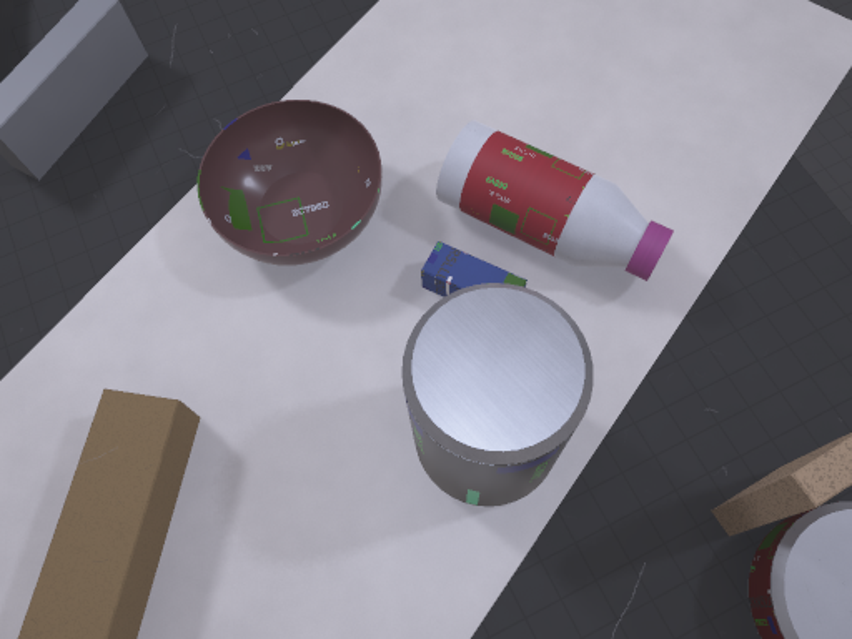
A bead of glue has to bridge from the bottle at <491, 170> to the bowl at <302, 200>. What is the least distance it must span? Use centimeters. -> 3.0 cm
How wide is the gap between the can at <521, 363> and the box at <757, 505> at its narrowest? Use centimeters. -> 7.9 cm
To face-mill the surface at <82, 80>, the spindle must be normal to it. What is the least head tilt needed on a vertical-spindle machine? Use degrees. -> 90°
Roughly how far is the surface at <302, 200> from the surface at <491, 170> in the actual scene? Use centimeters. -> 11.9 cm
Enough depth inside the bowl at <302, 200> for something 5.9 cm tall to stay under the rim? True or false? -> false
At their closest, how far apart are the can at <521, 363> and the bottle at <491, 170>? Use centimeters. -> 6.4 cm
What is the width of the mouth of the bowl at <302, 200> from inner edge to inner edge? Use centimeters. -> 10.0 cm
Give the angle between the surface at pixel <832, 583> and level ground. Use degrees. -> 0°
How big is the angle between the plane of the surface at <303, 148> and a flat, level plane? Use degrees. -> 36°
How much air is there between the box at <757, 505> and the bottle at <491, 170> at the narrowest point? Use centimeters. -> 11.2 cm
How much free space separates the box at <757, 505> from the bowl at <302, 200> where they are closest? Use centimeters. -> 22.7 cm
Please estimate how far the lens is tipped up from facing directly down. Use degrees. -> 23°
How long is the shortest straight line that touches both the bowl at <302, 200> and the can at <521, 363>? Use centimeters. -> 8.6 cm
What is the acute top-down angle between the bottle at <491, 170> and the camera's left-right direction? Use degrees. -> 30°
